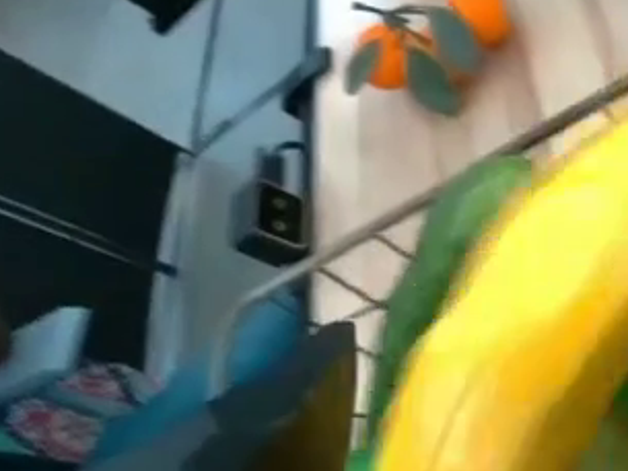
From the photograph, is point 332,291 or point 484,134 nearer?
point 484,134

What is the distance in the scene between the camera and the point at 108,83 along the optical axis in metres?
3.83

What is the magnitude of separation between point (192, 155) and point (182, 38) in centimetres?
87.5

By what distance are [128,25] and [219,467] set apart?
13.839 feet

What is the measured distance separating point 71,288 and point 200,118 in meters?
0.93

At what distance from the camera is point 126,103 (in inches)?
138.02

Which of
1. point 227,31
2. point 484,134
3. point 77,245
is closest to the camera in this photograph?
point 484,134

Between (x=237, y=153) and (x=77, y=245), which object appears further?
(x=237, y=153)

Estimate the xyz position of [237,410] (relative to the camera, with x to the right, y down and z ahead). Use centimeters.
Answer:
(-0.8, 1.9, 7.6)

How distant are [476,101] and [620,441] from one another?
0.957 feet

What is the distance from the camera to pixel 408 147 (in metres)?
0.42

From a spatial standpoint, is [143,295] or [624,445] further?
[143,295]

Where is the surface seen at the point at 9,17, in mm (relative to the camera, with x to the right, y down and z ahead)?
(-2094, -1536, 5090)

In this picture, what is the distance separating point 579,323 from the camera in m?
0.10

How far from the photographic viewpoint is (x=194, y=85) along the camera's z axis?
9.792 ft

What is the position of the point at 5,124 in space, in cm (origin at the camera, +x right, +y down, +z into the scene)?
(-94.5, -34.9, 227.4)

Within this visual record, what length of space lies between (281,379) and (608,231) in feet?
0.20

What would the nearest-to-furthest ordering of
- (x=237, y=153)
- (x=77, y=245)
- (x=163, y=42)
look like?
1. (x=77, y=245)
2. (x=237, y=153)
3. (x=163, y=42)

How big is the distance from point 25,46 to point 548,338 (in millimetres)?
5875

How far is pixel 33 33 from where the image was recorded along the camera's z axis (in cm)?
540.1

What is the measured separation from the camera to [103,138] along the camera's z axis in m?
2.52

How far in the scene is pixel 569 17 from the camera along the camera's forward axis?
0.36 m

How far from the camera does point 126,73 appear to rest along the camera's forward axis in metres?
3.69
